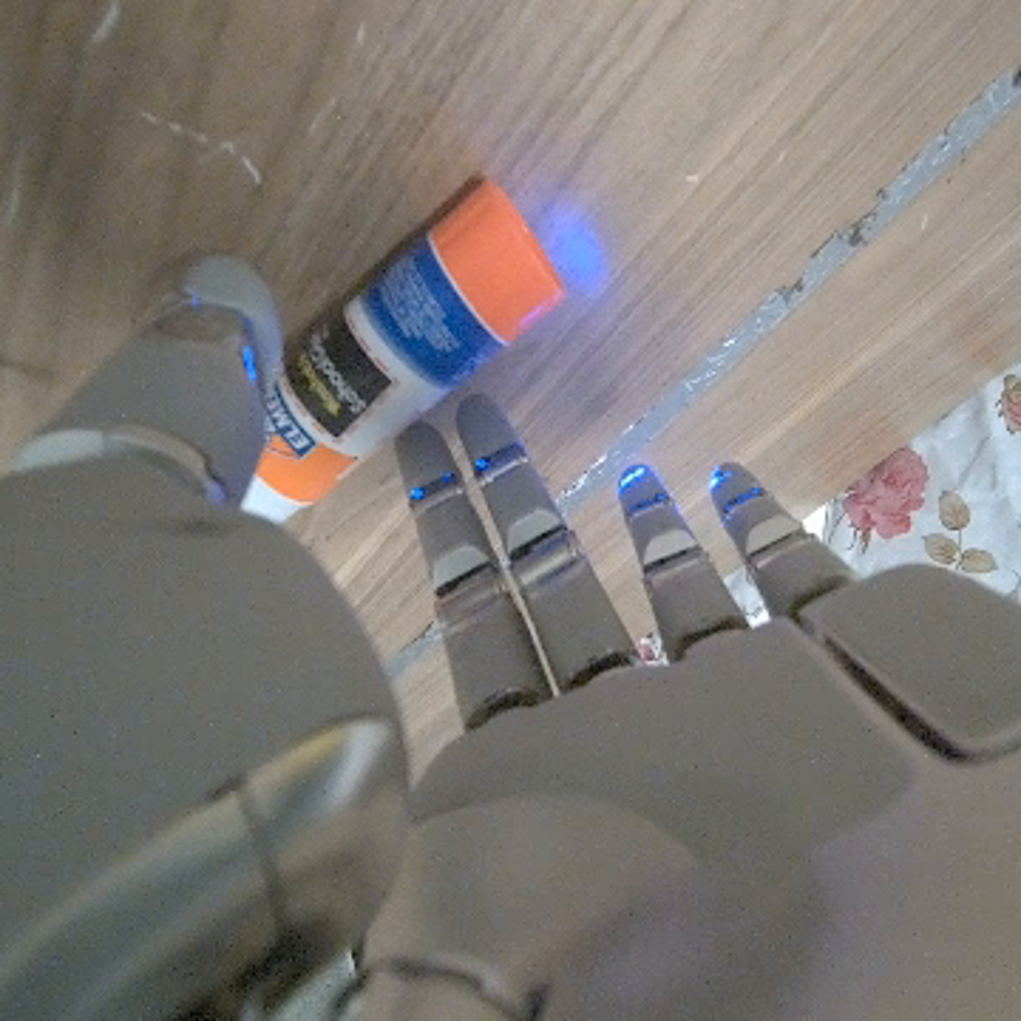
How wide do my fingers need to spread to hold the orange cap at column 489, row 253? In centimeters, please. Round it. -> 2 cm
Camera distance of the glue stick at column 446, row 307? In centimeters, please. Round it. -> 13 cm
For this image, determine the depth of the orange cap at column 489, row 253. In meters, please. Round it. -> 0.13 m
